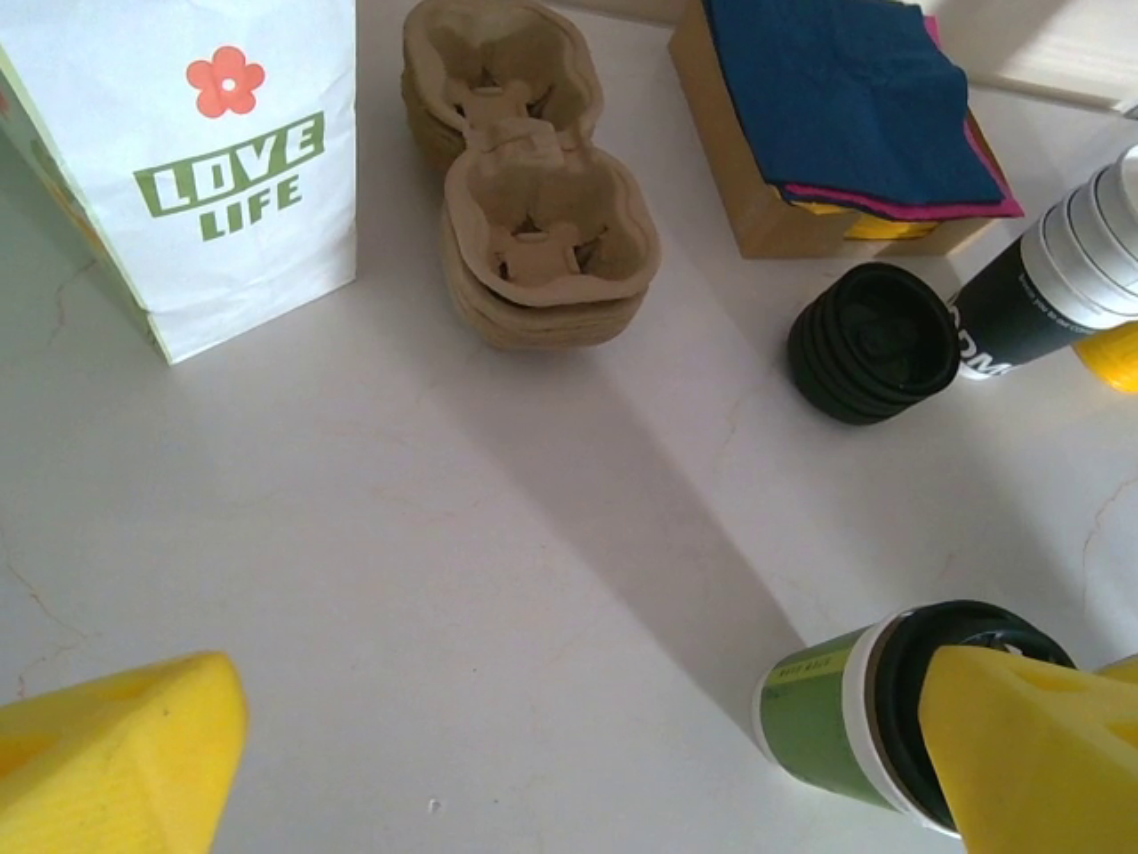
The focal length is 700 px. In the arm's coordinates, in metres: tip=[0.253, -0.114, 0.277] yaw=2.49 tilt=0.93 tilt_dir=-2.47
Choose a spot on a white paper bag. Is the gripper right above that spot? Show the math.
White paper bag: pixel (187, 125)
Going straight down, the gripper lands at: (411, 735)
Error right in the picture ≈ -0.107 m
Error up in the picture ≈ 0.189 m
Picture right, in the arm's axes = (cos(yaw), sin(yaw)) = (cos(2.49), sin(2.49)) = (-0.795, 0.606)
Picture up, in the arm's axes = (-sin(yaw), cos(yaw)) = (-0.606, -0.795)
Move = error right · picture right + error up · picture up = -0.107 · (-0.795, 0.606) + 0.189 · (-0.606, -0.795) = (-0.029, -0.215) m
Goal = tip + move = (0.253, -0.114) + (-0.029, -0.215) = (0.224, -0.329) m
Distance to move = √((-0.029)² + (-0.215)²) = 0.217 m
Lined up (within 0.02 m)? 0.217 ≥ 0.02, so no
